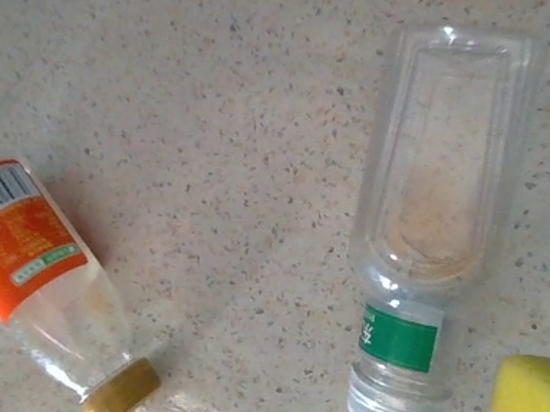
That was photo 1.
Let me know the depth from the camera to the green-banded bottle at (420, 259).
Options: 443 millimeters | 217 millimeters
217 millimeters

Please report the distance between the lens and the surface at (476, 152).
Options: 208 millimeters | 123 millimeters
208 millimeters

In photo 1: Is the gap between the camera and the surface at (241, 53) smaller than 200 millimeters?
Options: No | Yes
No

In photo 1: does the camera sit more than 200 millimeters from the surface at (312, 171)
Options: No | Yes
Yes

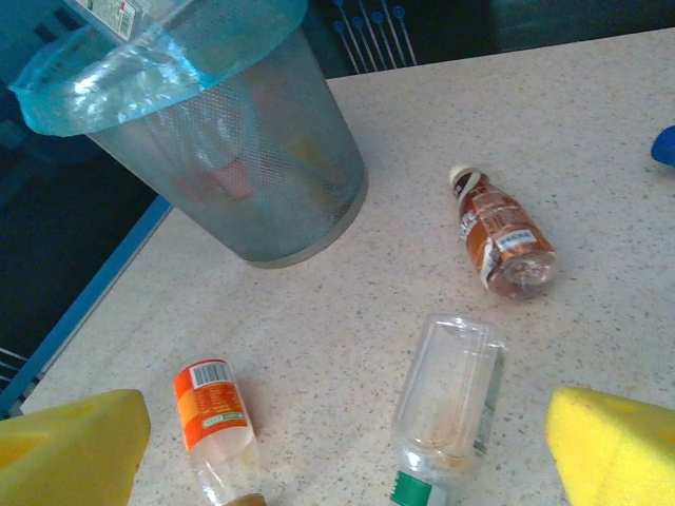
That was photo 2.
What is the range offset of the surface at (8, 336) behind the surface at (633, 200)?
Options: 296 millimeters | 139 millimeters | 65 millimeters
296 millimeters

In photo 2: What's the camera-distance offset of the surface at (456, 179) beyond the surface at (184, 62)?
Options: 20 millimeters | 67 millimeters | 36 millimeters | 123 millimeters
123 millimeters

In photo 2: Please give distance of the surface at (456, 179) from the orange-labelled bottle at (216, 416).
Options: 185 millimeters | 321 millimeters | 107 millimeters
321 millimeters

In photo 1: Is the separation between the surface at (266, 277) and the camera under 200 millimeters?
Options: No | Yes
No

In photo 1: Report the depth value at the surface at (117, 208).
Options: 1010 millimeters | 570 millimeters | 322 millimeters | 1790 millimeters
322 millimeters

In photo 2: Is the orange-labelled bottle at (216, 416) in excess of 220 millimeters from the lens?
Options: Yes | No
Yes

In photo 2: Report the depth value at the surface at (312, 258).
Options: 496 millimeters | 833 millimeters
496 millimeters

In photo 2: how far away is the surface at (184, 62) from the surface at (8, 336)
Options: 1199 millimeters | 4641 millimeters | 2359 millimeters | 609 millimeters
609 millimeters

